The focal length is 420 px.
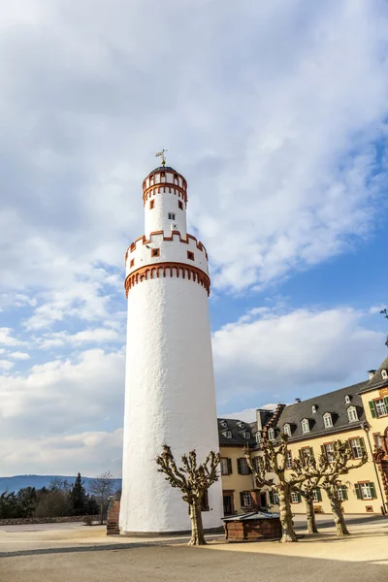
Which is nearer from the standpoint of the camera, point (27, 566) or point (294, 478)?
point (27, 566)

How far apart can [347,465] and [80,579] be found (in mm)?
29874

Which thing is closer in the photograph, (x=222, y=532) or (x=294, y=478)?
(x=294, y=478)

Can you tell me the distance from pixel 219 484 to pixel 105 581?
18312 millimetres

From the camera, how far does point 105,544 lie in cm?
2077

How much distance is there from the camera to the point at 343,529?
64.6 feet

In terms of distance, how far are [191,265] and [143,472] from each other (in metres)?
14.6

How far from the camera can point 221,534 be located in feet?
80.9

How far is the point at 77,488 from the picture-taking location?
6028 cm

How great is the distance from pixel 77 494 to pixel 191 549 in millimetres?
49088

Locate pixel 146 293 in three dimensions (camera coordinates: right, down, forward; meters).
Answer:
(-3.42, 0.18, 30.33)

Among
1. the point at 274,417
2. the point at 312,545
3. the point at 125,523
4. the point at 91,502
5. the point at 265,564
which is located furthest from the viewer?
the point at 91,502

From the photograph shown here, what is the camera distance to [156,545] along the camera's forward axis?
19.7 m

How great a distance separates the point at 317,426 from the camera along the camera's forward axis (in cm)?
4000

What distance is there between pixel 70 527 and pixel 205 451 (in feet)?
76.6

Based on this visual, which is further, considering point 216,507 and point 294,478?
point 216,507

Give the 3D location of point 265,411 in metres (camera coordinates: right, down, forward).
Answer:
(8.44, 14.30, 49.44)

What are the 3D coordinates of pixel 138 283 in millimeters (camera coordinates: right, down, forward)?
(-4162, -543, 31156)

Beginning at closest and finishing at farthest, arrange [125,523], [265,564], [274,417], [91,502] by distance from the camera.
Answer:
[265,564]
[125,523]
[274,417]
[91,502]

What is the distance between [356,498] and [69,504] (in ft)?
133

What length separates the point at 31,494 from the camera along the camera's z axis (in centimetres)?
6456

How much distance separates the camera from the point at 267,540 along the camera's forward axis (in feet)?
62.6

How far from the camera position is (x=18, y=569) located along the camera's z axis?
1407 centimetres
